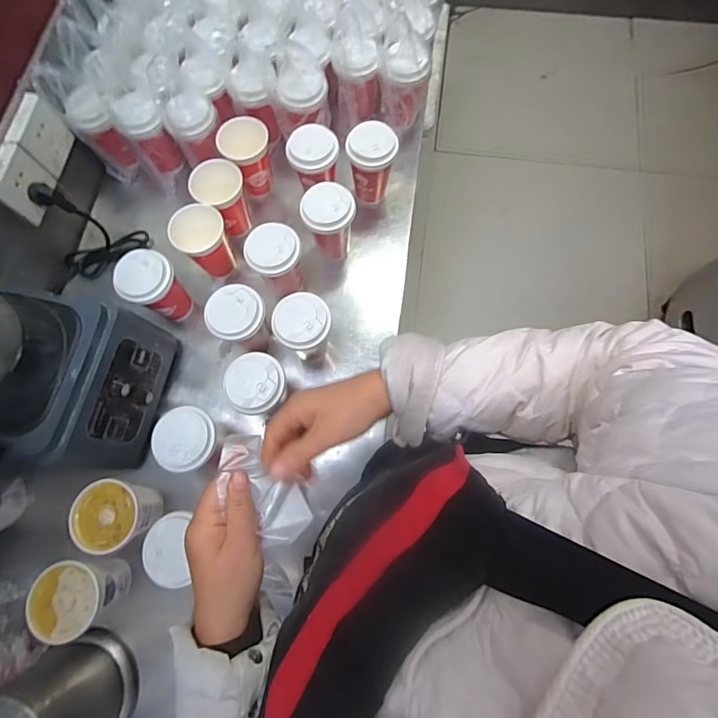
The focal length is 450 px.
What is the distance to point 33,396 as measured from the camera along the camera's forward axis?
53.1 centimetres

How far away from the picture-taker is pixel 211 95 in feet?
2.36

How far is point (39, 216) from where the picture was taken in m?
0.69

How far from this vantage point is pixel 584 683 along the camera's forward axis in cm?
13.3

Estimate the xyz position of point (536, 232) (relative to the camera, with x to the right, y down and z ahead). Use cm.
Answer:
(76.3, -55.3, 190.5)

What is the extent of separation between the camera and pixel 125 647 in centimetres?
65.9

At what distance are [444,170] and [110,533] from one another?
1.82m

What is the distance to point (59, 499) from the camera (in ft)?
2.44

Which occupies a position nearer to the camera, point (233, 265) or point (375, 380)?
point (375, 380)

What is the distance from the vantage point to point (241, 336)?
617 millimetres

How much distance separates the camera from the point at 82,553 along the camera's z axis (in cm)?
57.5

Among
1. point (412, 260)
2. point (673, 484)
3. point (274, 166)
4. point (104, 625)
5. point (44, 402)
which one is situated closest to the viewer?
point (673, 484)

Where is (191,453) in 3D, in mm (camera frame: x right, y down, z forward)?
(-214, 118, 576)

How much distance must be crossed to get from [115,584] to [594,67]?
269.9cm

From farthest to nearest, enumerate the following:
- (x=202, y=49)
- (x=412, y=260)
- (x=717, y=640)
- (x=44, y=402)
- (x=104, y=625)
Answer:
(x=412, y=260) → (x=202, y=49) → (x=104, y=625) → (x=44, y=402) → (x=717, y=640)

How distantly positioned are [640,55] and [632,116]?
0.845 ft

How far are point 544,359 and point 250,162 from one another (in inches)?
23.14

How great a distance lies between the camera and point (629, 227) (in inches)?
68.85

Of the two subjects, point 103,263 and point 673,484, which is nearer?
point 673,484

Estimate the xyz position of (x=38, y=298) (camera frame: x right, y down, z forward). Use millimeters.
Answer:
(-409, -79, 560)

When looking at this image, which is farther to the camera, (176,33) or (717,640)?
(176,33)

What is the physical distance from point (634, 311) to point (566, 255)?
1.152 ft

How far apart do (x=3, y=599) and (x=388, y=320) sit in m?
0.70
